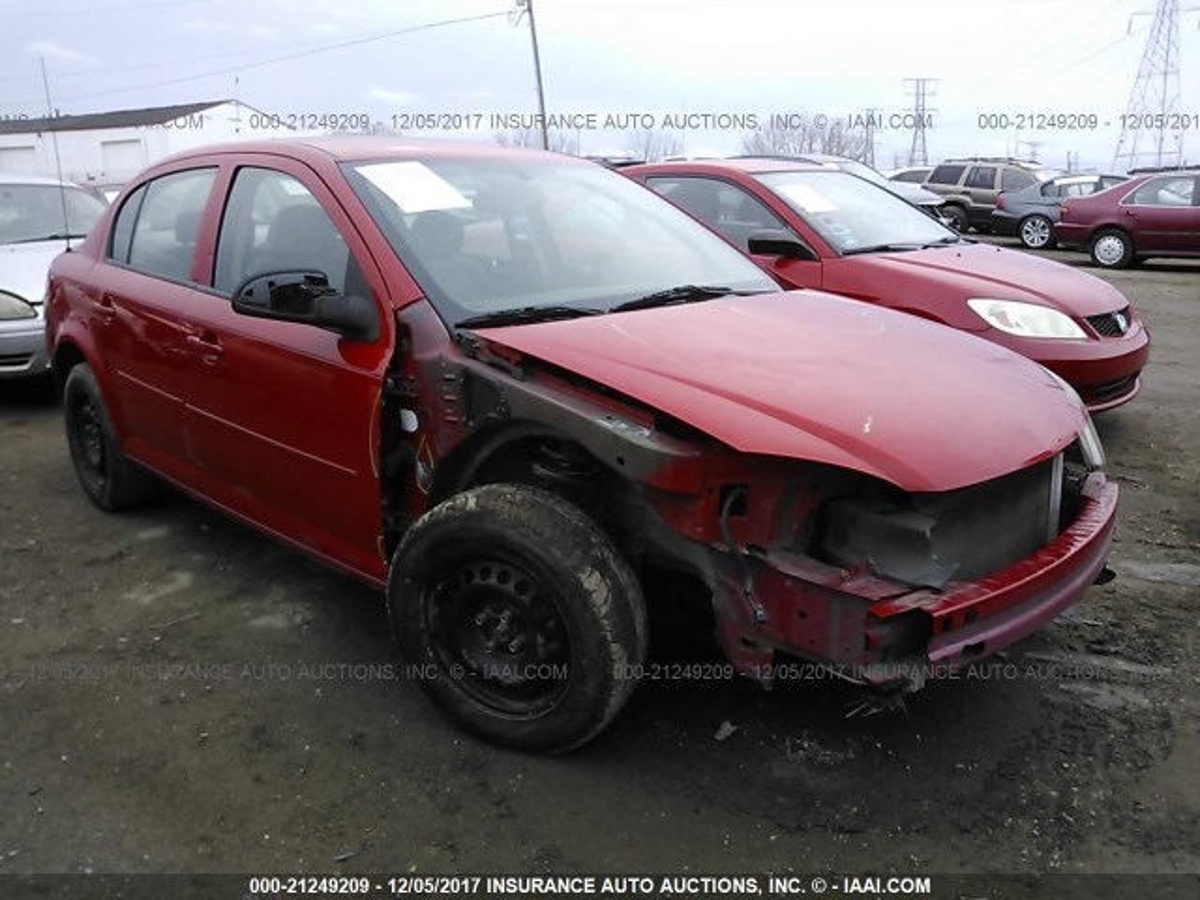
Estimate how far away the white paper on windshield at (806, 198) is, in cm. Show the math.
Opposite edges: (782, 185), (831, 211)
Actual size ≈ 33.4 cm
Size in pixels = √((831 - 782)² + (211 - 185)²) = 55 px
Focal length ≈ 960 px
Depth = focal length · actual size / size in pixels = 960 · 33.4 / 55 = 583.0 cm
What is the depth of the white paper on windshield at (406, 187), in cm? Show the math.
Opposite edges: (356, 169), (471, 206)
Actual size ≈ 39.5 cm
Size in pixels = √((471 - 356)² + (206 - 169)²) = 121 px
Depth = focal length · actual size / size in pixels = 960 · 39.5 / 121 = 313.4 cm
